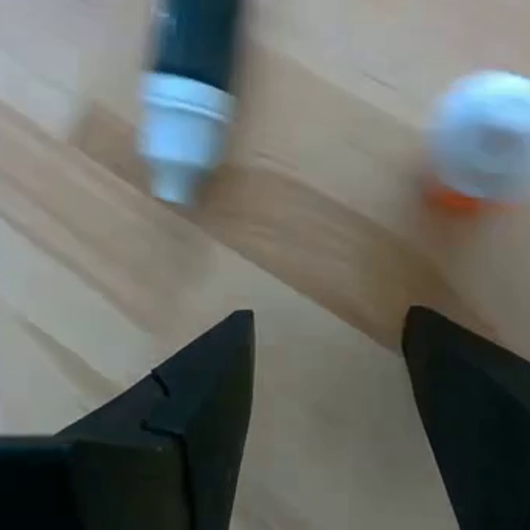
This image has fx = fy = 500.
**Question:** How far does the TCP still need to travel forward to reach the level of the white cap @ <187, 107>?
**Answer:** 7 mm.

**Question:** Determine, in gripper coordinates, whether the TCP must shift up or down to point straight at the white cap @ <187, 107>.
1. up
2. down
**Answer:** 1

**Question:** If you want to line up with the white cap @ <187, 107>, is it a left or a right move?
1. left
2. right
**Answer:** 1

